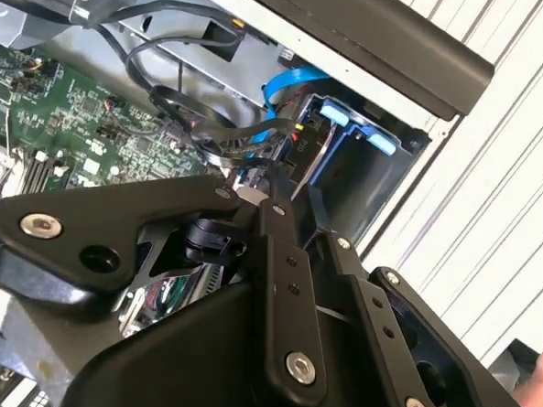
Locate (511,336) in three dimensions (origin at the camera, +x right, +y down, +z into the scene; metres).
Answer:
(0.283, 0.156, 0.417)

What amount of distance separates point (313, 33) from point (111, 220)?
0.471ft

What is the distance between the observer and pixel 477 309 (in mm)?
406

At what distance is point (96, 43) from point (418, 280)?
1.330ft

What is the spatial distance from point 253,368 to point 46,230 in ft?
0.16

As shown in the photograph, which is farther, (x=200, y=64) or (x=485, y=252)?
(x=485, y=252)

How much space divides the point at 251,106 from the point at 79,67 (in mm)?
166

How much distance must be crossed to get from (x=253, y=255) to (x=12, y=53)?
1.166 ft

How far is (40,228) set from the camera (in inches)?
2.78

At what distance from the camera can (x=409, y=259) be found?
1.286ft

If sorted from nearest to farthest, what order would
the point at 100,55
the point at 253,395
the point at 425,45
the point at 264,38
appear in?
the point at 253,395 → the point at 425,45 → the point at 264,38 → the point at 100,55

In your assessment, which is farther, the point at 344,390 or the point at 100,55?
the point at 100,55

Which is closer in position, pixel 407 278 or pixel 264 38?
pixel 264 38

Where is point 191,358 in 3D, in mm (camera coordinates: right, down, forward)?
(-15, 29, 67)

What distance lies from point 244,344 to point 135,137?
31.4 centimetres

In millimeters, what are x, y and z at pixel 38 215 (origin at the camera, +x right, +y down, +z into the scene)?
(-47, 2, 73)

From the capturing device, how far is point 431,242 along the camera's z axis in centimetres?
38.5

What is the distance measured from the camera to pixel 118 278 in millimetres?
70

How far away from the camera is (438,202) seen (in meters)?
0.37

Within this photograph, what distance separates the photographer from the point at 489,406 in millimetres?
79

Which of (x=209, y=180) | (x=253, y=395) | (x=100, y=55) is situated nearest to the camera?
(x=253, y=395)

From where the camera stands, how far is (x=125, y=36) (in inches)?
12.84

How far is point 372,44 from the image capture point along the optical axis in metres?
0.18
